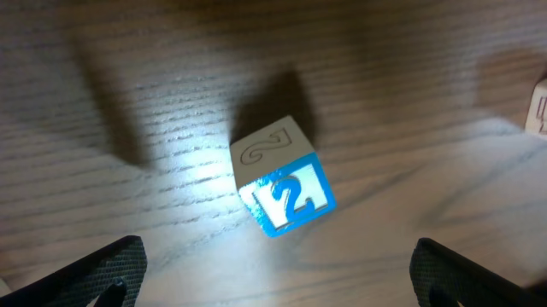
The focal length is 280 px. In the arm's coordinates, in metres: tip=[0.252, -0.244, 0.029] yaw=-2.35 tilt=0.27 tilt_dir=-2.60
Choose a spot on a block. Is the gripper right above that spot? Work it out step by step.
Block: pixel (282, 183)
Going straight down, the gripper lands at: (265, 230)
Gap right in the picture ≈ 0.006 m
Gap up in the picture ≈ 0.021 m
Picture right, in the arm's axes = (cos(yaw), sin(yaw)) = (cos(-2.35), sin(-2.35)) = (-0.703, -0.711)
Picture up, in the arm's axes = (-sin(yaw), cos(yaw)) = (0.711, -0.703)
Move = gap right × picture right + gap up × picture up = 0.006 × (-0.703, -0.711) + 0.021 × (0.711, -0.703) = (0.011, -0.019) m
Target = tip + move = (0.252, -0.244) + (0.011, -0.019) = (0.263, -0.263) m
Distance to move = √(0.011² + (-0.019)²) = 0.022 m
Lined up (within 0.02 m)? 0.022 ≥ 0.02, so no
